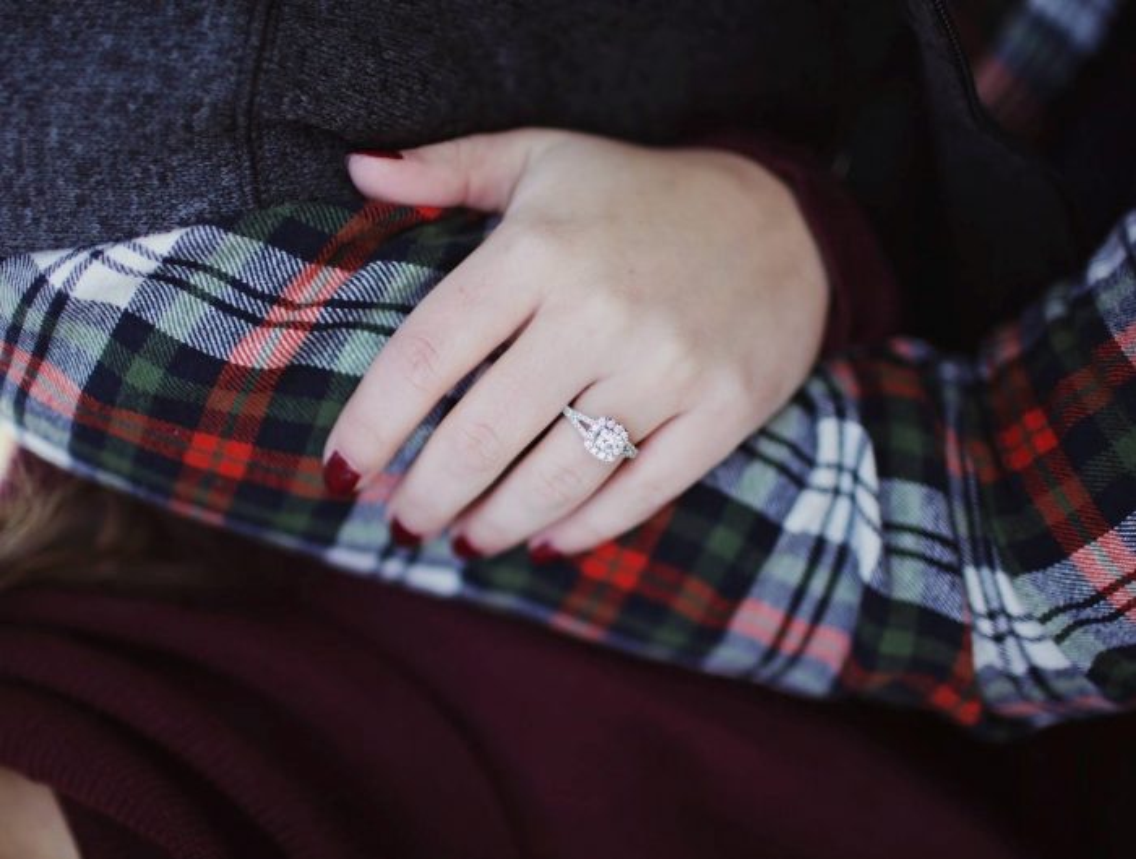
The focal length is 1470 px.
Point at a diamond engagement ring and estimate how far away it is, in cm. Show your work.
Location: (602, 435)
Edges: (563, 411), (633, 457)
Size in the image = √((633 − 563)² + (457 − 411)²) = 84 px
True size ≈ 2.0 cm
Depth = focal length × true size ÷ size in the image = 1470 × 2.0 ÷ 84 = 35.0 cm
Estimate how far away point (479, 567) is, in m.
0.391
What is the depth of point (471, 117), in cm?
37.5
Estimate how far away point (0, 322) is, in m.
0.356
